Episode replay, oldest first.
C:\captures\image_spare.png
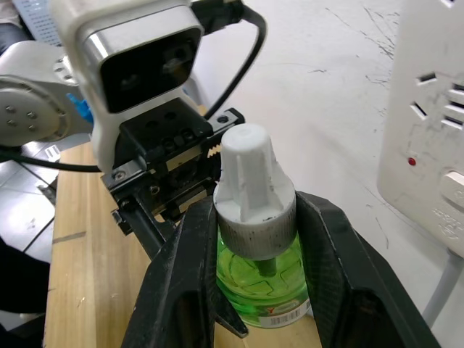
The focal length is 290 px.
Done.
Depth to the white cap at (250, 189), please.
0.083 m
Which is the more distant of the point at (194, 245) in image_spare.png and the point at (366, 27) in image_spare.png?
the point at (366, 27) in image_spare.png
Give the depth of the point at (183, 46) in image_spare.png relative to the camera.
0.106 m
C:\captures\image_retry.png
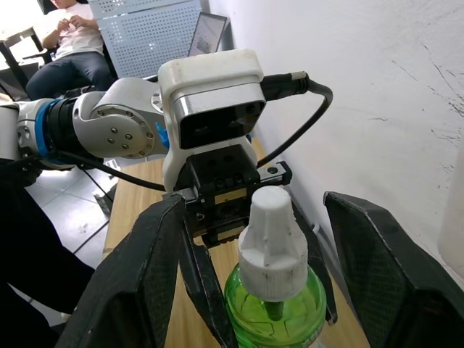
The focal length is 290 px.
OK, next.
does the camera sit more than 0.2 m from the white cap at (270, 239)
nope
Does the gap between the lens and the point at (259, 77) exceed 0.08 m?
yep
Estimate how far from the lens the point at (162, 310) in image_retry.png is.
0.071 m
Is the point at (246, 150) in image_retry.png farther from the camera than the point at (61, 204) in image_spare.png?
nope
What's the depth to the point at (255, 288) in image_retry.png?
0.102 m
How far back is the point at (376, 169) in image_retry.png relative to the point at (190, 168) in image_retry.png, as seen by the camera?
0.095 m
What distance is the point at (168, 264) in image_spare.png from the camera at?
0.066 m
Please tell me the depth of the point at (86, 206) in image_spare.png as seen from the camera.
0.431 m
